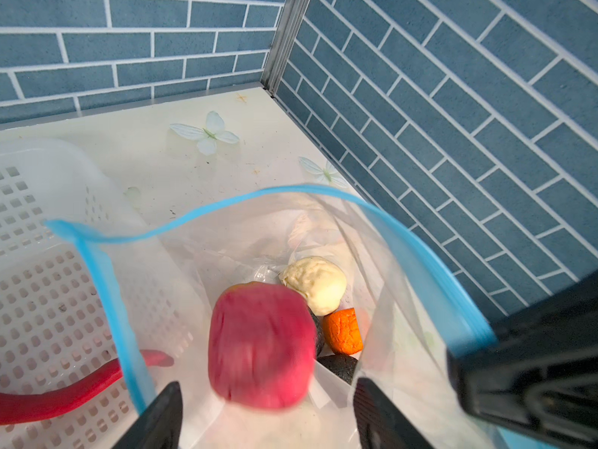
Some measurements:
Prompt: Along the approach axis only, how far from the fingertips to the red chilli at [15, 404]?
Response: 2.8 inches.

Prompt: For the tool to point directly at the red chilli at [15, 404], does it move up or down in the camera picture?
Response: Down.

Prompt: Should the TCP slide left or right to align with the red chilli at [15, 404]?
Response: Left.

